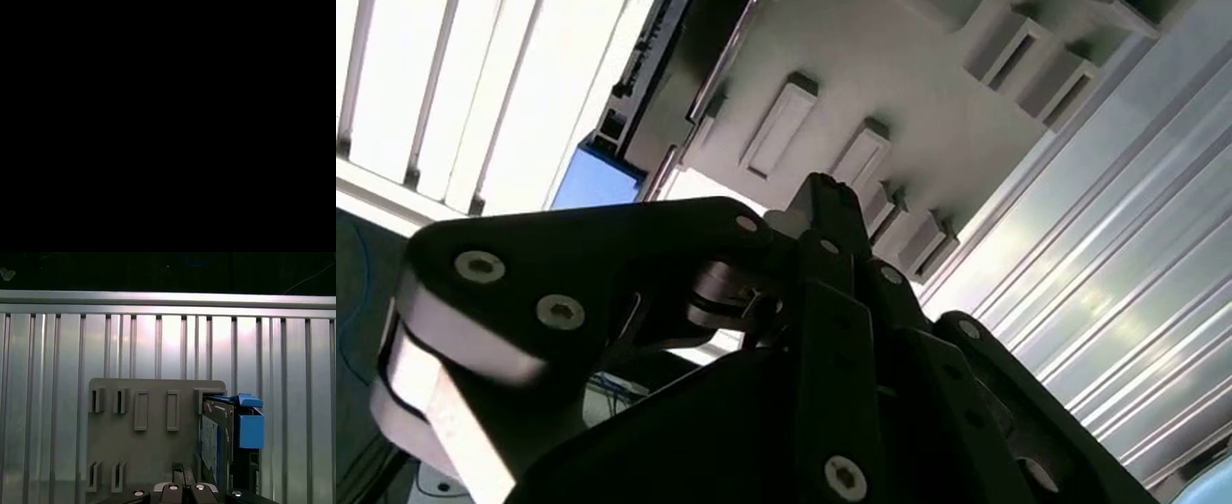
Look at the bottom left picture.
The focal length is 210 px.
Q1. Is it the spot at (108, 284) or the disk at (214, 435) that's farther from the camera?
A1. spot at (108, 284)

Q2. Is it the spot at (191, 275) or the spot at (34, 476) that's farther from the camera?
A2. spot at (191, 275)

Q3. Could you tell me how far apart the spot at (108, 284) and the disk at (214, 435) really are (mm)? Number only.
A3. 1169

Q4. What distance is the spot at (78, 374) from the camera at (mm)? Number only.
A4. 319

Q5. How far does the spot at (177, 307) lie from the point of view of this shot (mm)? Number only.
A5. 327

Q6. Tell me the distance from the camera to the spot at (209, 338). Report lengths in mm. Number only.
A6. 329

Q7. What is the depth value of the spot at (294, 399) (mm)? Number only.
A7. 325

